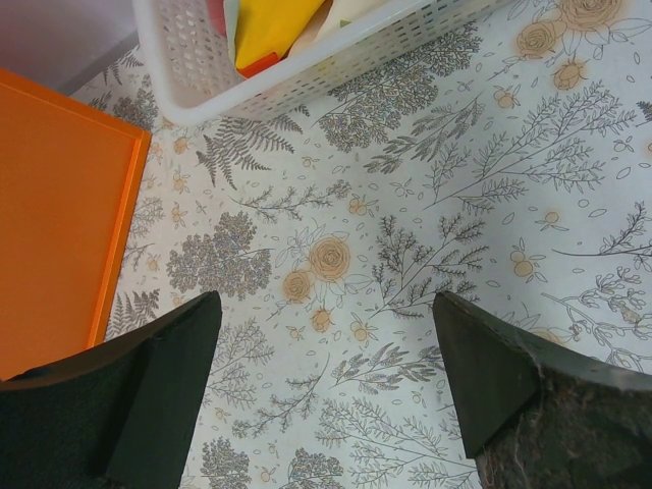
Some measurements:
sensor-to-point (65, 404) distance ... 6.1 centimeters
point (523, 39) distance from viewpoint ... 30.8 centimeters
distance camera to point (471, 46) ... 32.3 centimeters
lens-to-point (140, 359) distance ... 8.6 centimeters
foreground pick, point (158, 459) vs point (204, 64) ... point (158, 459)
